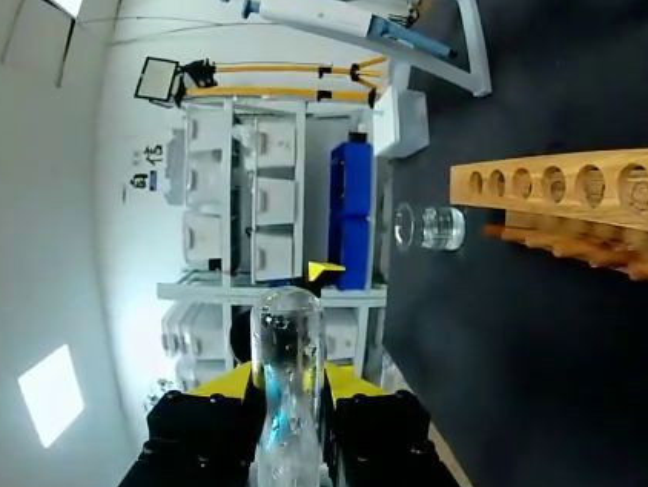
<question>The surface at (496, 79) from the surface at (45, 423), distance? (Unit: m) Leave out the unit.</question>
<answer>2.66</answer>
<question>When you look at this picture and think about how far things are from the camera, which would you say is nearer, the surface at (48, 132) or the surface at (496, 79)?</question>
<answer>surface at (496, 79)</answer>
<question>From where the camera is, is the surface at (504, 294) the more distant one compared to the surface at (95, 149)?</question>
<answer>no</answer>
